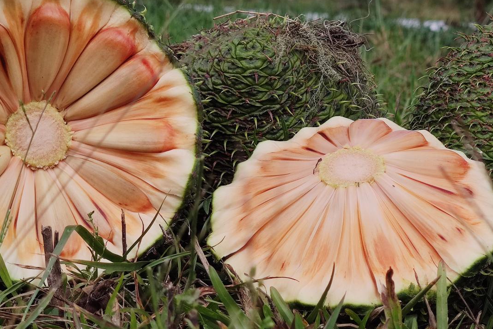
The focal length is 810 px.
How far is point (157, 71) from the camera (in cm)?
53.2
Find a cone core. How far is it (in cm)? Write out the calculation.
Location: (350, 167)
Edge pixels: (317, 170), (385, 164)
Span in pixels = sqrt((385 - 317)^2 + (170 - 164)^2) = 68 px
Physical span: about 4.1 cm
Depth = focal length * physical span / span in pixels = 810 * 4.1 / 68 = 48.8 cm
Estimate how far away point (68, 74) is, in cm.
52.8
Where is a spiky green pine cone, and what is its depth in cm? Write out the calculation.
Location: (272, 83)
Edge pixels: (203, 105), (361, 58)
Span in pixels = sqrt((361 - 203)^2 + (105 - 58)^2) = 165 px
Physical span: about 11.7 cm
Depth = focal length * physical span / span in pixels = 810 * 11.7 / 165 = 57.4 cm
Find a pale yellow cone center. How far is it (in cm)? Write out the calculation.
Location: (38, 135)
Edge pixels: (18, 110), (59, 162)
Span in pixels = sqrt((59 - 18)^2 + (162 - 110)^2) = 66 px
Physical span: about 4.1 cm
Depth = focal length * physical span / span in pixels = 810 * 4.1 / 66 = 50.3 cm
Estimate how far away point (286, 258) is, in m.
0.456
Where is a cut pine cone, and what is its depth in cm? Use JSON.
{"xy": [354, 212], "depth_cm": 47.1}
